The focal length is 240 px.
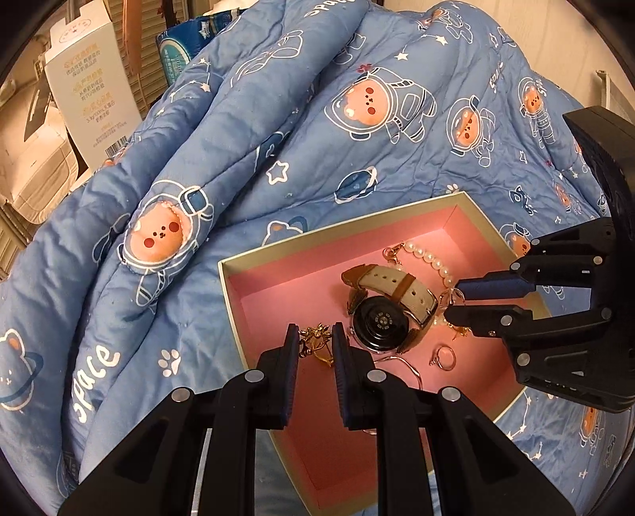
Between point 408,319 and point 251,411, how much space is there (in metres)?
0.126

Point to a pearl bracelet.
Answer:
[429,258]

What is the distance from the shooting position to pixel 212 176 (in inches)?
5.82

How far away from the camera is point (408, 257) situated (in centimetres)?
19.5

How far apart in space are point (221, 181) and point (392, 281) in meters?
0.129

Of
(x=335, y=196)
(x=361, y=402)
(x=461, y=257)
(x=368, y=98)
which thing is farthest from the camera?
(x=335, y=196)

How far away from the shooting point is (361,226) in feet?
0.522

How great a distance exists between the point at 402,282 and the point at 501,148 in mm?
313

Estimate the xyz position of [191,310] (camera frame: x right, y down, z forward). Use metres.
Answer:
(-0.090, 0.031, 0.157)

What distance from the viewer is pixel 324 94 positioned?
0.676ft

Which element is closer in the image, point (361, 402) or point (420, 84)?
point (361, 402)

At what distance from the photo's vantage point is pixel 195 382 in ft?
0.430

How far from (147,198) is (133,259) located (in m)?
0.046

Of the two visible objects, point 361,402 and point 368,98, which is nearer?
point 361,402

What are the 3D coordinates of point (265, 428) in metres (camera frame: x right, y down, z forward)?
(-0.017, 0.052, 0.065)

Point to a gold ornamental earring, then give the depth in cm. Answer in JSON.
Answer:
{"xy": [315, 343], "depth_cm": 15.6}

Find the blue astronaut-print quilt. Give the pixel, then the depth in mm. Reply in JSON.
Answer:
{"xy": [277, 118], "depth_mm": 164}

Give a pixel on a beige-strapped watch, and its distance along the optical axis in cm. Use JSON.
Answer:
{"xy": [380, 317], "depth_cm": 15.8}

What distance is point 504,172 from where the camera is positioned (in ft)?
0.839

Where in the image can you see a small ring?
[446,357]

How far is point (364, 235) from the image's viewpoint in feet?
0.559

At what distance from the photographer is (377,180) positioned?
23.2cm
